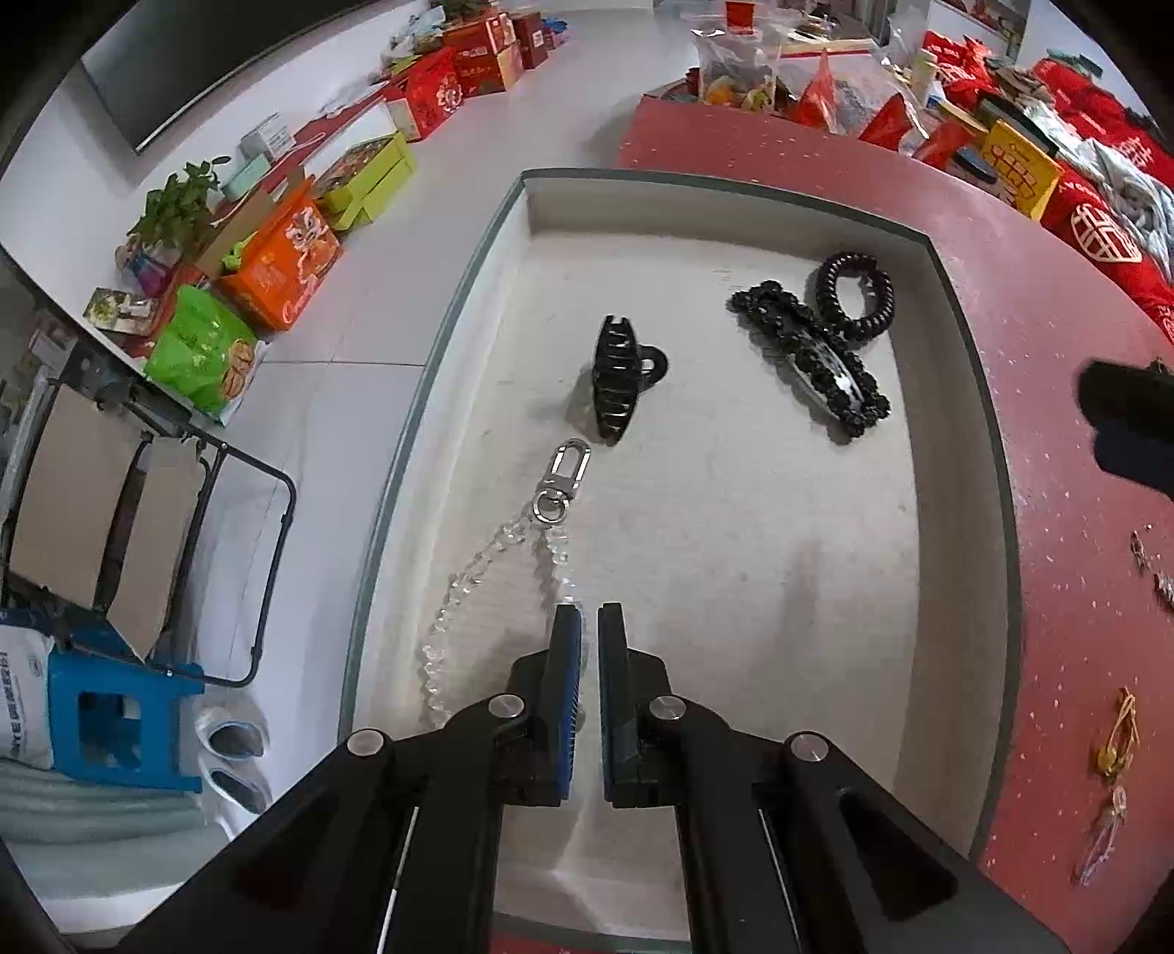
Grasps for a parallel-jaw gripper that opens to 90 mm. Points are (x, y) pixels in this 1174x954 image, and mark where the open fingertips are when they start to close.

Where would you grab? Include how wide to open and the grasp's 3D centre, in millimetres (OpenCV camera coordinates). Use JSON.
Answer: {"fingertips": [[562, 399], [664, 389]], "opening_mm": 36, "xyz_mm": [8, -38, 156]}

